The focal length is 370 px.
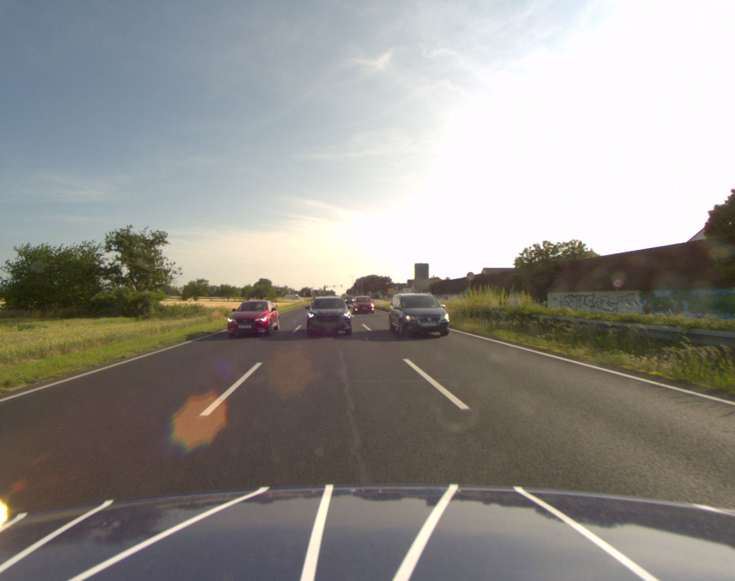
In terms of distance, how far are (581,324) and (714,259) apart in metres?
28.0

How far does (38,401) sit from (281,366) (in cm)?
474

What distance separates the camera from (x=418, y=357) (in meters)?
10.00

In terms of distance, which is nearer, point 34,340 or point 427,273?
point 34,340

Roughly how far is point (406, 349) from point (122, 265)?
30.0m

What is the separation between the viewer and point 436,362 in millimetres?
9278

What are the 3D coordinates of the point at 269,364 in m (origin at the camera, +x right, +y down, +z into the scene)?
(-2.55, 1.89, 9.07)

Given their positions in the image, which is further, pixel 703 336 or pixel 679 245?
pixel 679 245

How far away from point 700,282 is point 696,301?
4.77 feet

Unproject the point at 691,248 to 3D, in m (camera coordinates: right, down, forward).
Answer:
(27.06, -3.44, 34.45)

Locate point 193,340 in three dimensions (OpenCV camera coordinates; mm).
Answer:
(-7353, 2096, 14594)

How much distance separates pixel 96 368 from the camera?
865cm

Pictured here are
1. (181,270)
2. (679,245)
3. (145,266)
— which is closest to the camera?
(145,266)

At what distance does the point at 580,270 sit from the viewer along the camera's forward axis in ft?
157

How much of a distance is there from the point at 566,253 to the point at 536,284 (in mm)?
6615

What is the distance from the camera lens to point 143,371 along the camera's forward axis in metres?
8.37

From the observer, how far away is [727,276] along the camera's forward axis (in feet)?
82.7

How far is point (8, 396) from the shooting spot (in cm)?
605

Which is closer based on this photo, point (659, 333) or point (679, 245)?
point (659, 333)

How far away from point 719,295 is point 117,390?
37586 millimetres

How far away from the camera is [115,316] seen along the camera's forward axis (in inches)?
1184

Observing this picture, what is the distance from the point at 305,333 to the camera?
678 inches

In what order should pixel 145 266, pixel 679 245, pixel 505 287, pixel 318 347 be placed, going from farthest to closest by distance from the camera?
pixel 505 287 → pixel 679 245 → pixel 145 266 → pixel 318 347
